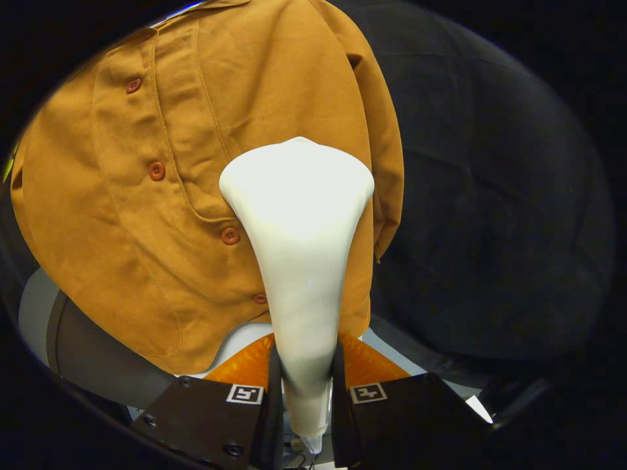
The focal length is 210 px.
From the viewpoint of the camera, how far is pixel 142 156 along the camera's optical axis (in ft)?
0.355

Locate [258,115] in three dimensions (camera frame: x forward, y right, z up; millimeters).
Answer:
(134, -41, 105)

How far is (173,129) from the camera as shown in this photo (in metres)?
0.110

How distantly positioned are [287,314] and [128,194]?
0.155 metres

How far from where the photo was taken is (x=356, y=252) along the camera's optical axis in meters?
0.202

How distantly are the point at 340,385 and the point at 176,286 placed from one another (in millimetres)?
166

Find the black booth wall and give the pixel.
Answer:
(493, 228)

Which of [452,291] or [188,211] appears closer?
[188,211]

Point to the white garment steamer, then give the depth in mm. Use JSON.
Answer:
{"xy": [298, 261], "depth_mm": 113}

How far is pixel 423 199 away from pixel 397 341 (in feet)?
2.209

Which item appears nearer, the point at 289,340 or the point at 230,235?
the point at 289,340

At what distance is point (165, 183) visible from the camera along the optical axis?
0.125m

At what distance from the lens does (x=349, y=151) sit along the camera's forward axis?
6.68 inches

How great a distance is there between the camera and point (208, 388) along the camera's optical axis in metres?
0.056

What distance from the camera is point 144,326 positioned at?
15.3 cm

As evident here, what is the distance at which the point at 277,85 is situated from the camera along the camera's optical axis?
12.5 centimetres

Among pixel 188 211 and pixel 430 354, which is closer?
pixel 188 211

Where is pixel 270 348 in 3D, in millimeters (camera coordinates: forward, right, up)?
(109, -26, -78)

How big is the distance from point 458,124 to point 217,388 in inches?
23.64

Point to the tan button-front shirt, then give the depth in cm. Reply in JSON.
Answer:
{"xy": [179, 196], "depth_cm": 13.4}
